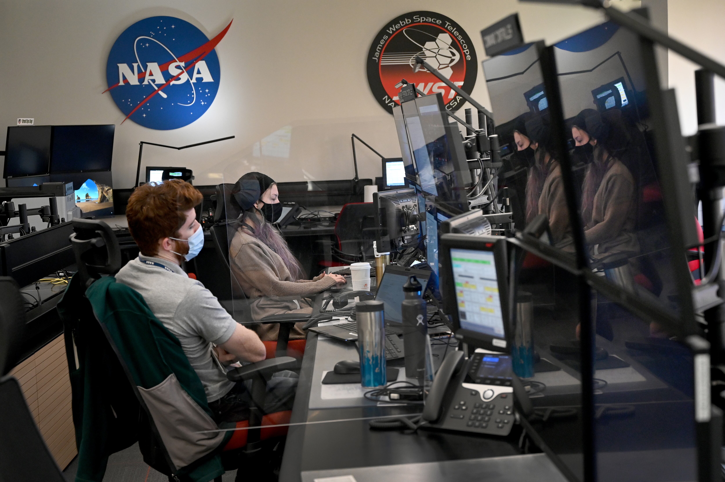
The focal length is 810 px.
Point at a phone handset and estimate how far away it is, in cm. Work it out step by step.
Position in the image: (441, 385)
Endpoints: (426, 420), (457, 351)
Apparent size = sqrt((457 - 426)^2 + (420 - 351)^2) = 76 px
Real size ≈ 18.4 cm
Distance = focal length * real size / apparent size = 810 * 18.4 / 76 = 196.1 cm
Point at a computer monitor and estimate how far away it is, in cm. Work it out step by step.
Position in the image: (436, 151)
Endpoints: (417, 98), (457, 212)
Apparent size = sqrt((457 - 417)^2 + (212 - 98)^2) = 121 px
Real size ≈ 39.1 cm
Distance = focal length * real size / apparent size = 810 * 39.1 / 121 = 261.7 cm
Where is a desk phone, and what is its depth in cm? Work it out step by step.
Position in the image: (475, 394)
Endpoints: (425, 400), (524, 390)
Apparent size = sqrt((524 - 425)^2 + (400 - 390)^2) = 100 px
Real size ≈ 24.0 cm
Distance = focal length * real size / apparent size = 810 * 24.0 / 100 = 194.4 cm
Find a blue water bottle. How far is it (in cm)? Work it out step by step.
Position in the image: (371, 343)
Endpoints: (369, 301), (373, 388)
Apparent size = sqrt((373 - 369)^2 + (388 - 301)^2) = 87 px
Real size ≈ 23.6 cm
Distance = focal length * real size / apparent size = 810 * 23.6 / 87 = 219.7 cm
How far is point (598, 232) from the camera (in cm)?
158.0
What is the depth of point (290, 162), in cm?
378.5
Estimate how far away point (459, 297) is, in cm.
193.9
